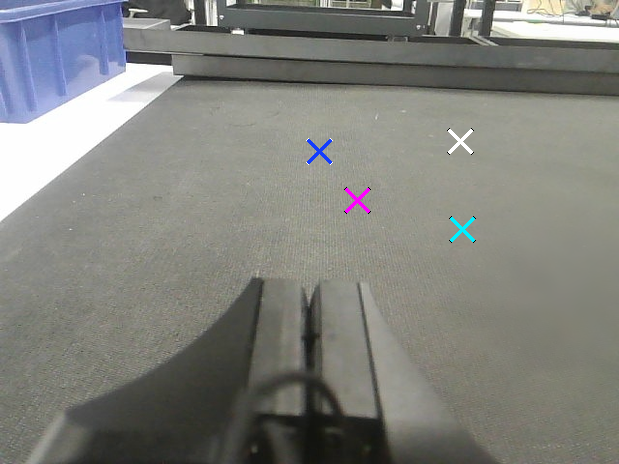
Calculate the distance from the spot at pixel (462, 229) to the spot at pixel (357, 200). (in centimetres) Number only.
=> 10.8
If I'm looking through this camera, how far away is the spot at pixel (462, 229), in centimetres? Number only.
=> 44.2
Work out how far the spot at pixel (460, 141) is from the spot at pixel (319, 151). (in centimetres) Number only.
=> 20.5
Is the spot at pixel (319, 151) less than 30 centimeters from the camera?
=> No
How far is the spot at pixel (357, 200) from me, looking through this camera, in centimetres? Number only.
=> 49.3
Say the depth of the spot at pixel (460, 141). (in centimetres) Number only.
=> 67.0
